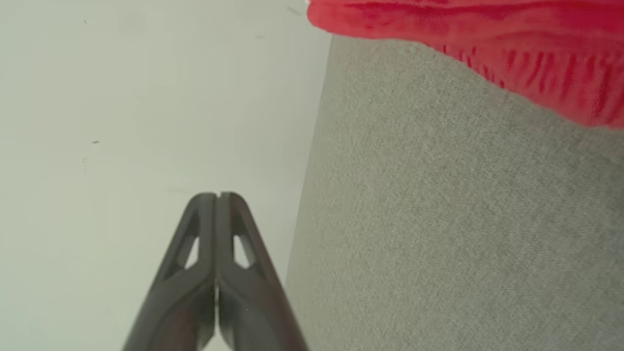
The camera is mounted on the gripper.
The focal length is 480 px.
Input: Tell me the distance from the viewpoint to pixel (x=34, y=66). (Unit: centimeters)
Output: 48.1cm
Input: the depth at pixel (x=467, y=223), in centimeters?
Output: 20.9cm
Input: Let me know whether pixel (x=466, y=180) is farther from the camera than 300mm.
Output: no
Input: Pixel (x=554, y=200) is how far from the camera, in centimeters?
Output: 16.7cm
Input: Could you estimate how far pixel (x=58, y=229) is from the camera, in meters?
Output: 0.590m
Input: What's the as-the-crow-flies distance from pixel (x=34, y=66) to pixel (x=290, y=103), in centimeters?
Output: 30.1cm
